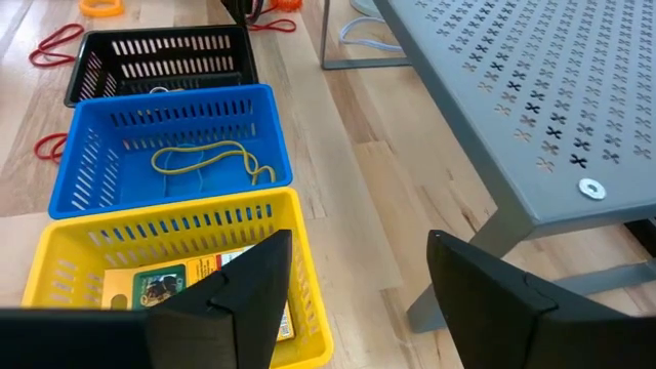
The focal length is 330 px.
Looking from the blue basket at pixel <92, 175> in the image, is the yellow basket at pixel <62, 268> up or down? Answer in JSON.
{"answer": "down"}
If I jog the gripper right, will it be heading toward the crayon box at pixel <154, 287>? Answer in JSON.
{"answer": false}
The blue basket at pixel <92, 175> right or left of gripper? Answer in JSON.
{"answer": "left"}
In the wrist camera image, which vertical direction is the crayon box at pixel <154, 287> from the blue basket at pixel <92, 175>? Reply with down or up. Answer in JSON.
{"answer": "down"}
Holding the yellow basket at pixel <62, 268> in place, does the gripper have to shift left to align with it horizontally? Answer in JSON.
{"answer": true}
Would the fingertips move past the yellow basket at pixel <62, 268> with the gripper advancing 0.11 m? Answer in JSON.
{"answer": true}
